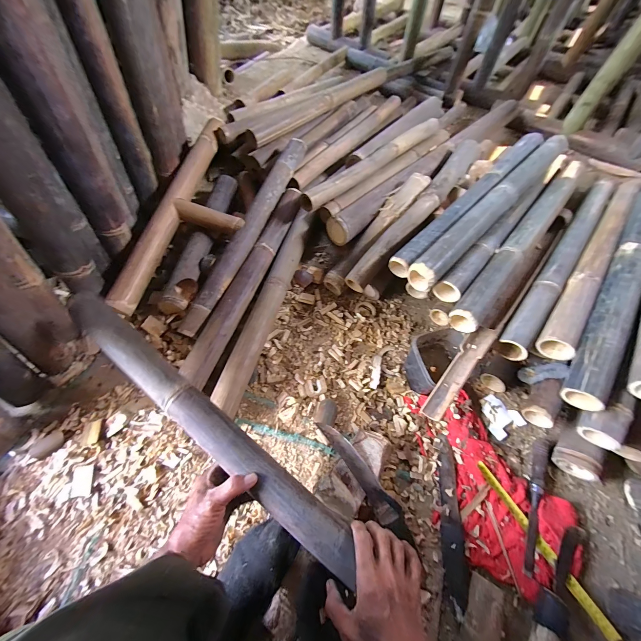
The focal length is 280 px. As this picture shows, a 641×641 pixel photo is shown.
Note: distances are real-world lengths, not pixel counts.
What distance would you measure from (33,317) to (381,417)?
0.745 m

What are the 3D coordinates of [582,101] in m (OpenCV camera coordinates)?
(0.937, -0.785, 1.017)

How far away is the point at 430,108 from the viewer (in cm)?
108.3

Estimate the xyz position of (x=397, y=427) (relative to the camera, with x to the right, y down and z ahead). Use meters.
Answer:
(0.164, 0.227, 0.604)

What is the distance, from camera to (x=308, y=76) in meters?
1.193

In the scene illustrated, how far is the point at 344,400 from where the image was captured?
0.636 metres

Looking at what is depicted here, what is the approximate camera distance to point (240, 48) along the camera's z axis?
143.7 cm

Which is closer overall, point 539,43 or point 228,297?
point 228,297

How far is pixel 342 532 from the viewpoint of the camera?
1.322 ft

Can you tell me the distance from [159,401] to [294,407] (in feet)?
0.870

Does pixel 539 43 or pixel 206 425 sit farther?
pixel 539 43

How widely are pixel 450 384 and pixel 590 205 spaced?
0.657 metres

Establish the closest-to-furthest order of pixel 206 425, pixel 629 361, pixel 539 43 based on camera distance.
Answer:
1. pixel 206 425
2. pixel 629 361
3. pixel 539 43

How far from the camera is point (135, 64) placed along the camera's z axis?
0.630m

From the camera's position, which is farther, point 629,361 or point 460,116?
point 460,116

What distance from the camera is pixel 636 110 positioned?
118.3cm

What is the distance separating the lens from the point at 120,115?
66.5 centimetres

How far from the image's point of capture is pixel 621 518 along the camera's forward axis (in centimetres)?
54.1

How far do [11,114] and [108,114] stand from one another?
238 millimetres

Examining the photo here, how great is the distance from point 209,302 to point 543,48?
151.5 centimetres

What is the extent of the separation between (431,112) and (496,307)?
86.3 cm

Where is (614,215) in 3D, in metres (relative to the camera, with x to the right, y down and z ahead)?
(0.737, -0.263, 0.712)

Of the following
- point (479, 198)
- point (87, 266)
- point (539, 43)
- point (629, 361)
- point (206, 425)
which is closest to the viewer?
point (206, 425)
